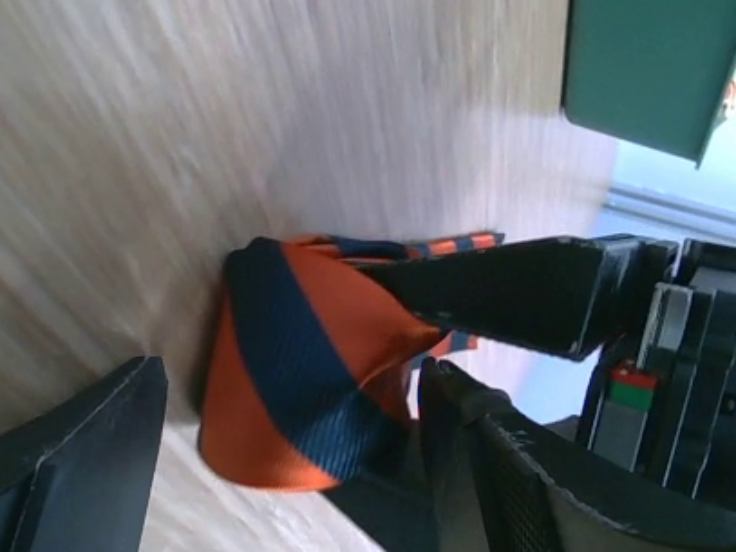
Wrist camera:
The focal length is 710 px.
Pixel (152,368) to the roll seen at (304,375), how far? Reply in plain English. Measured in 3D, the distance from pixel (152,368) to the roll seen at (304,375) is 32 millimetres.
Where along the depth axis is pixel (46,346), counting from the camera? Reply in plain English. Pixel (46,346) lies at roughly 119 millimetres from the camera.
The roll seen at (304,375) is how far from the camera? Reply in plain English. The roll seen at (304,375) appears at a camera distance of 149 millimetres.
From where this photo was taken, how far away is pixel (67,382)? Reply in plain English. Pixel (67,382) appears at a camera distance of 127 millimetres.
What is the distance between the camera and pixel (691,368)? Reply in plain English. Pixel (691,368) appears at a camera distance of 136 millimetres.
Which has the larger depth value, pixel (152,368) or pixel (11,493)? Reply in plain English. Of pixel (152,368) and pixel (11,493), the one farther from the camera is pixel (152,368).
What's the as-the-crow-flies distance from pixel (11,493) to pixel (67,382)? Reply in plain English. The direct distance between pixel (11,493) and pixel (67,382) works out to 60 millimetres.
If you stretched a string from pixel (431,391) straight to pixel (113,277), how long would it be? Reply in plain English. Between pixel (431,391) and pixel (113,277), the distance is 65 millimetres.
